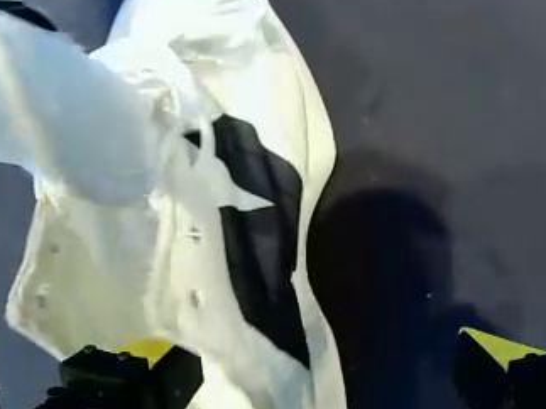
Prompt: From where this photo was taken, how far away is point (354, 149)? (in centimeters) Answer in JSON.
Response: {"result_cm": 17.5}

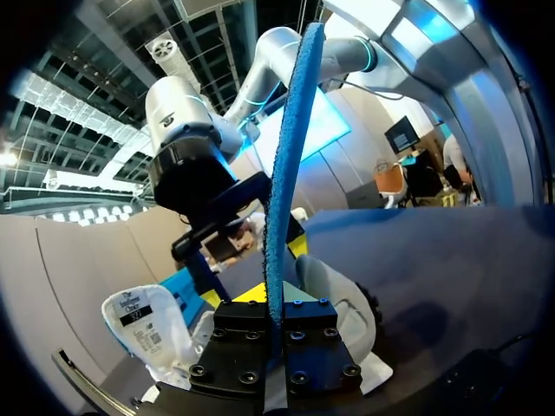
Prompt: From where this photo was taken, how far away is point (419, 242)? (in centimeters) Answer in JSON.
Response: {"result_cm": 21.9}

